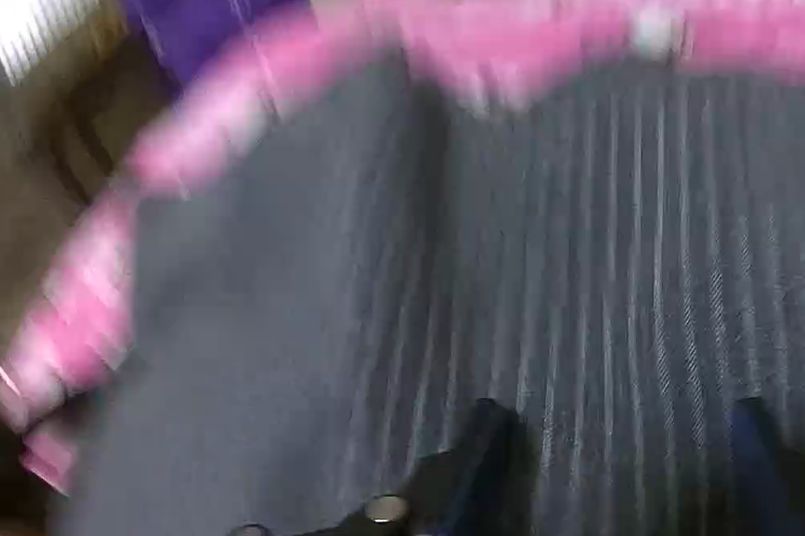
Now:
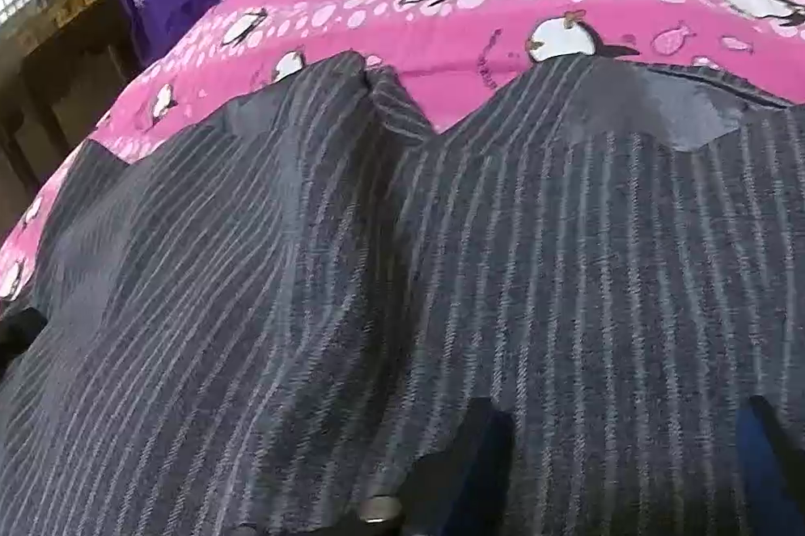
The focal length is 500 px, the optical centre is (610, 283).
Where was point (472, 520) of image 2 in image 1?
on the gripper
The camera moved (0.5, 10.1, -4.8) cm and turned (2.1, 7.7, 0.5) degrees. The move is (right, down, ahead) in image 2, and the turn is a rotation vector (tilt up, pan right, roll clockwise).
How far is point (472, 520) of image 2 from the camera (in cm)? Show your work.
Same point in image 1: it moves with the camera, so can't triangulate
Estimated depth: about 8.2 cm
